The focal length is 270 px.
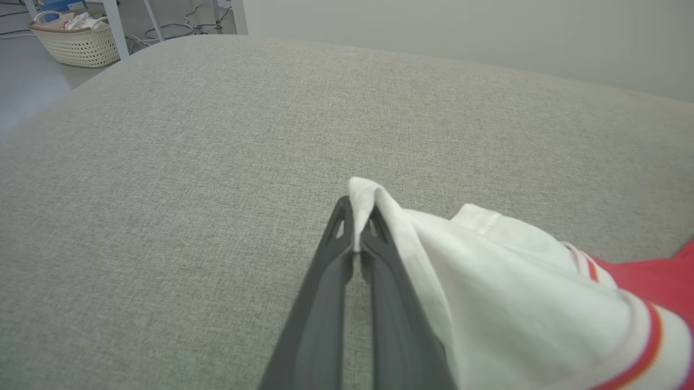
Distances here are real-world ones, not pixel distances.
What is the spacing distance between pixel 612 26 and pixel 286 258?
0.722 metres

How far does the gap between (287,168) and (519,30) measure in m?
0.591

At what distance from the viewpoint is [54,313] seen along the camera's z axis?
0.411 ft

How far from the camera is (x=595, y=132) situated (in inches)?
9.78

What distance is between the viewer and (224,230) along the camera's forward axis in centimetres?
16.0

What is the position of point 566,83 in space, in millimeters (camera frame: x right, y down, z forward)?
(289, -136, 337)

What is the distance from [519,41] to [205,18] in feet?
5.656

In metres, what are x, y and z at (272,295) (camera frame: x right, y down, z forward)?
(-0.039, 0.058, 0.140)

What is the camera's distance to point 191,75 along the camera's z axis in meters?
0.281

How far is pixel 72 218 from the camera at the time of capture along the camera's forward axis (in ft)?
0.515

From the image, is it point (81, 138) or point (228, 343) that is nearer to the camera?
point (228, 343)

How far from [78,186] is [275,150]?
0.135 m

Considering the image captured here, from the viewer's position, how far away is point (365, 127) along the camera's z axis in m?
0.227

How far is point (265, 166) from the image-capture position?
0.631 ft

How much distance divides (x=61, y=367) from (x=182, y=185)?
4.34 inches

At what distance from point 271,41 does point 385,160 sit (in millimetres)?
282

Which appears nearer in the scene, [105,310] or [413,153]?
[105,310]

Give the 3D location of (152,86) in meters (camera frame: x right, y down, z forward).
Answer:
(-0.199, -0.102, 0.264)

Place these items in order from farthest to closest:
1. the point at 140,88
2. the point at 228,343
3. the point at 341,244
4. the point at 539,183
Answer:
the point at 140,88, the point at 539,183, the point at 228,343, the point at 341,244

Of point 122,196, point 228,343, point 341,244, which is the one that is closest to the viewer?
point 341,244

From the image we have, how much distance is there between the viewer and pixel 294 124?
0.739 ft

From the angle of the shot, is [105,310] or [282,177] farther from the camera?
[282,177]

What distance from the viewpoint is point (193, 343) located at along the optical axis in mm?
126
